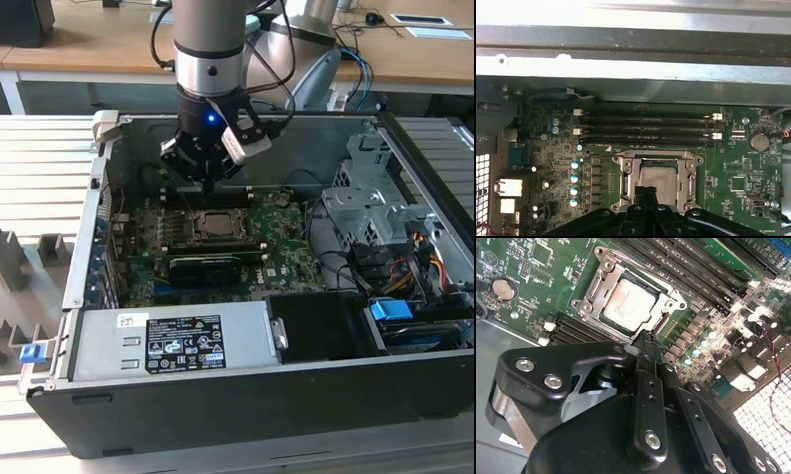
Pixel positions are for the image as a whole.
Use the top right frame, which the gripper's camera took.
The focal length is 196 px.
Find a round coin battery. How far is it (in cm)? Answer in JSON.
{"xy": [759, 141], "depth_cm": 21.6}
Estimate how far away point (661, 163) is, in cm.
21.6
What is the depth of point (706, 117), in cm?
21.6
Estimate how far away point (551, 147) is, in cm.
21.9
